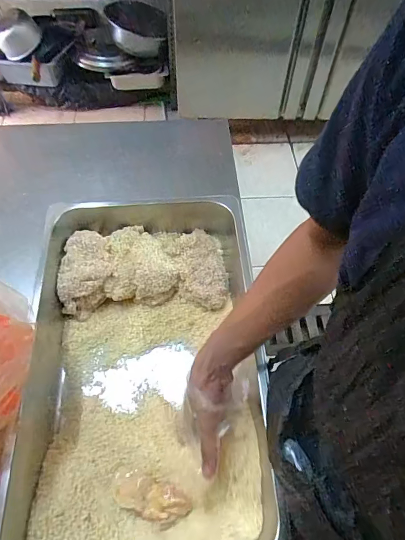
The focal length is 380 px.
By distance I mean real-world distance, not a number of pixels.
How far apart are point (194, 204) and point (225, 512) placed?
46.5cm

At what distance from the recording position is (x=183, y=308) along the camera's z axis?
2.105 ft

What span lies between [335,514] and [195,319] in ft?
1.166

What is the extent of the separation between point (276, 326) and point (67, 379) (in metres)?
0.338

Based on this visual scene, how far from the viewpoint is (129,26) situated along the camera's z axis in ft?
6.071

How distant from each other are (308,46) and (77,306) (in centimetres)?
173.4

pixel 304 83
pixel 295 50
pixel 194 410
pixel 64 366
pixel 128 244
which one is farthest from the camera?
pixel 304 83

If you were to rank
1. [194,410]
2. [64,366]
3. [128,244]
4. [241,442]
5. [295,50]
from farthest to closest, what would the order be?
1. [295,50]
2. [128,244]
3. [64,366]
4. [241,442]
5. [194,410]

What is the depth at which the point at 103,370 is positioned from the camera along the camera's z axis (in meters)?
0.603

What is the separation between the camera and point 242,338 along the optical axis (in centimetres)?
46.0

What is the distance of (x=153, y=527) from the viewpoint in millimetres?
491

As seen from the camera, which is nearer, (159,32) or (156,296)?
(156,296)

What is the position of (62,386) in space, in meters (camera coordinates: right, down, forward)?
(-0.212, 0.176, 0.580)

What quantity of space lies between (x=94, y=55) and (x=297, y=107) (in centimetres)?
103.3

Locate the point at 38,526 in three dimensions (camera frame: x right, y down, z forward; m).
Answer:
(-0.199, 0.311, 0.463)

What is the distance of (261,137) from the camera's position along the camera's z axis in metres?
2.071

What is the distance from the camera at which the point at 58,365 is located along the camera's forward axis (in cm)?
59.1

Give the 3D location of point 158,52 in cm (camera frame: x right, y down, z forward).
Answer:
(-25.8, -128.2, 225.0)

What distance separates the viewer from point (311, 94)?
2036mm

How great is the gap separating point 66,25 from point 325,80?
4.306 ft

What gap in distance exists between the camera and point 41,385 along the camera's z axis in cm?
56.9

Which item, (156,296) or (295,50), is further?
(295,50)
